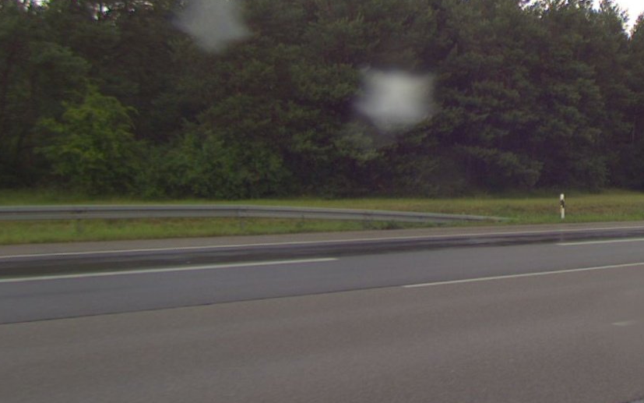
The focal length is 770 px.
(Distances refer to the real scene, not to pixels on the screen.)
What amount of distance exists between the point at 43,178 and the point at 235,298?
89.3ft

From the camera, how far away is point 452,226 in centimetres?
2361

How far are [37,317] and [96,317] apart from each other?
586 mm

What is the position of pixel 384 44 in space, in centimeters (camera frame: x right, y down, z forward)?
(319, -765, 3932)

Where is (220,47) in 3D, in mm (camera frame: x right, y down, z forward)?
(-4288, -6539, 35498)

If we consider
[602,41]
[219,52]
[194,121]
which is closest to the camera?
[219,52]

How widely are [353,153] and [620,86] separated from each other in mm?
26156

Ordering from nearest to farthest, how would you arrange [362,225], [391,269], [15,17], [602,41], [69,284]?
[69,284] < [391,269] < [362,225] < [15,17] < [602,41]

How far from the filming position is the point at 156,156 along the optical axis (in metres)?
34.1

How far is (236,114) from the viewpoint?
3434cm

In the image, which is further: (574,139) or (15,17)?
(574,139)

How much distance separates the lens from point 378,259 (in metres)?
13.9

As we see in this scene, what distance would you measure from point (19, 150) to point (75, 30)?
788 cm

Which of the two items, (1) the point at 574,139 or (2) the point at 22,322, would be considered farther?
(1) the point at 574,139

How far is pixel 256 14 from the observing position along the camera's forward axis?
35.7m

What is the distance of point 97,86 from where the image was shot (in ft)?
119

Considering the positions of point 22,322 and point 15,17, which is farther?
point 15,17

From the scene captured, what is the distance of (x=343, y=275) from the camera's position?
11.7 m

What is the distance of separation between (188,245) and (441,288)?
27.1 feet

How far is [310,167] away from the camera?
39719 mm

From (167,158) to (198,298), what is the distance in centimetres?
2471

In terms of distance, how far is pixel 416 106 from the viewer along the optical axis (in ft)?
127

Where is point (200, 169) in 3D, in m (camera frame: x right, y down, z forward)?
(-4.72, -1.26, 33.00)
